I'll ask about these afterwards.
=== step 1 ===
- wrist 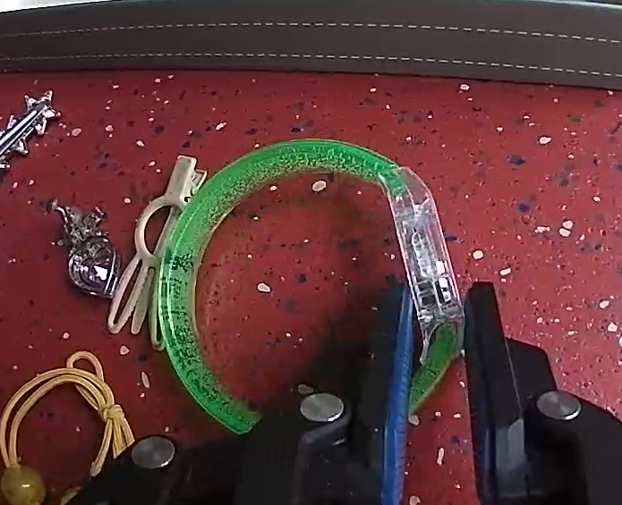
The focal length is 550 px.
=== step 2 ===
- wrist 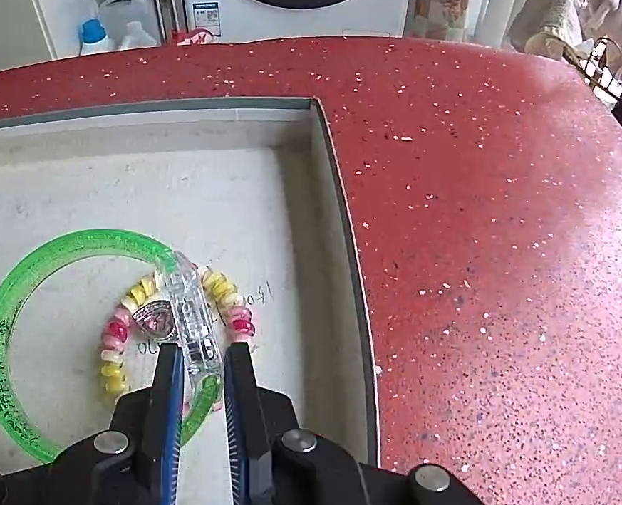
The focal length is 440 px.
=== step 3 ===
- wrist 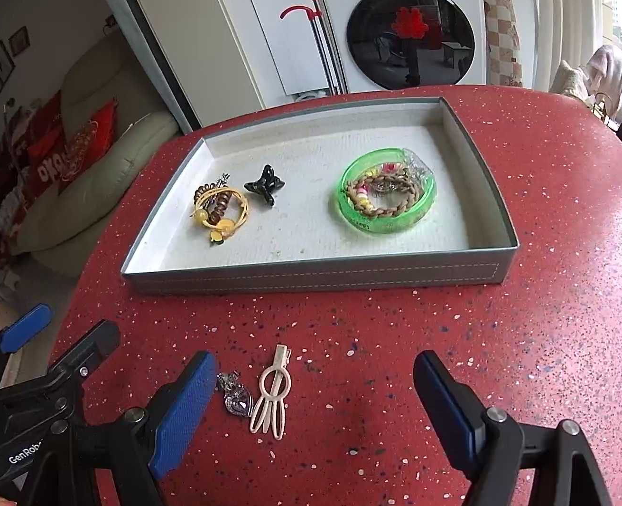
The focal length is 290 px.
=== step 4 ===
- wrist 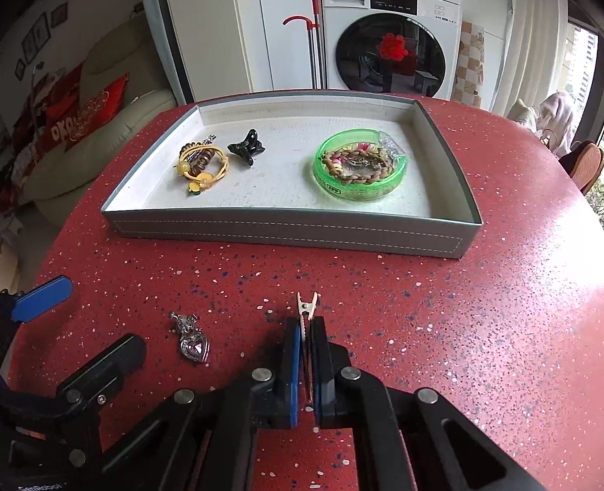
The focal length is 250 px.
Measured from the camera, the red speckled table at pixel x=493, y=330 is 117mm away.
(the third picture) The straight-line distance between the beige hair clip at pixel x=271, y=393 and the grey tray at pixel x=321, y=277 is 75mm.
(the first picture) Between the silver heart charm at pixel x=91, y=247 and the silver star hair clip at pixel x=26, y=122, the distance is 71mm.
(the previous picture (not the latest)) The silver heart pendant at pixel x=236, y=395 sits 156mm from the camera.
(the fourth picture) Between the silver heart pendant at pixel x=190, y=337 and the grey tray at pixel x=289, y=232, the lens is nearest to the silver heart pendant.
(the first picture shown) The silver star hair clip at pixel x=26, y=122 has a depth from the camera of 191mm.
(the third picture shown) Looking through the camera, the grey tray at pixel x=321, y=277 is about 174mm away.
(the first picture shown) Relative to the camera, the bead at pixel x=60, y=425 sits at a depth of 147mm.
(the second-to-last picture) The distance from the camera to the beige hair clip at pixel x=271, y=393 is 153mm.
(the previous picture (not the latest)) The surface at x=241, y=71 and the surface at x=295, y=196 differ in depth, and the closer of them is the surface at x=295, y=196.
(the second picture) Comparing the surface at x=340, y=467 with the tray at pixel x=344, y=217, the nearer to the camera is the surface at x=340, y=467.
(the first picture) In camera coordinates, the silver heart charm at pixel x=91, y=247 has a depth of 160mm.
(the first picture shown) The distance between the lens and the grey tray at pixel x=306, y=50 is 165mm.
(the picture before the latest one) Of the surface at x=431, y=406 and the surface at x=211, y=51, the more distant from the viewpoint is the surface at x=211, y=51.
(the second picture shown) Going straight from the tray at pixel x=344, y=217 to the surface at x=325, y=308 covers 41mm.
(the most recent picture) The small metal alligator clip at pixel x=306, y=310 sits 128mm from the camera.
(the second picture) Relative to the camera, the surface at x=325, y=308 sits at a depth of 192mm.
